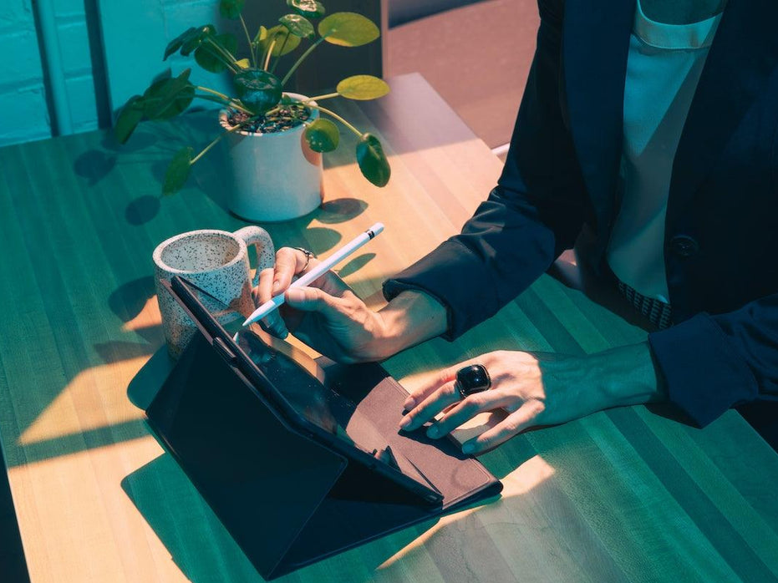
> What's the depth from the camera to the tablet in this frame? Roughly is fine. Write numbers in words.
one hundred twelve centimetres
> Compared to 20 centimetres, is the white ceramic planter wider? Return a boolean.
false
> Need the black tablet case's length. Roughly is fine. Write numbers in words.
twenty-six centimetres
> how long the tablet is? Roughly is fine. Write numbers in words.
twenty-five centimetres
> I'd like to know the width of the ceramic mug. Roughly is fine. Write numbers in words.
eleven centimetres
